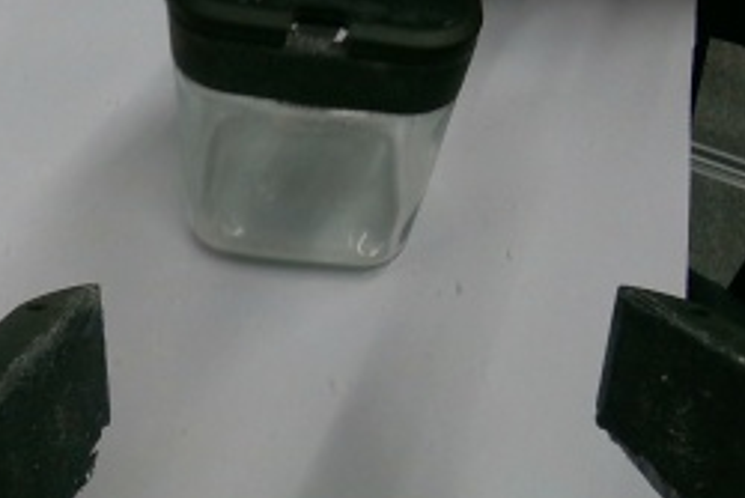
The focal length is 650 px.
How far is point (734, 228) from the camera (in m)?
1.146
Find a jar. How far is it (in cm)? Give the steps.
Location: (317, 102)
Edges: (180, 95), (457, 95)
Apparent span = 457 - 180 = 277 px
Real span ≈ 6.6 cm
Depth = focal length * real span / apparent span = 650 * 6.6 / 277 = 15.5 cm
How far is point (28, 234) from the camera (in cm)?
20.7
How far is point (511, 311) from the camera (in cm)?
20.6
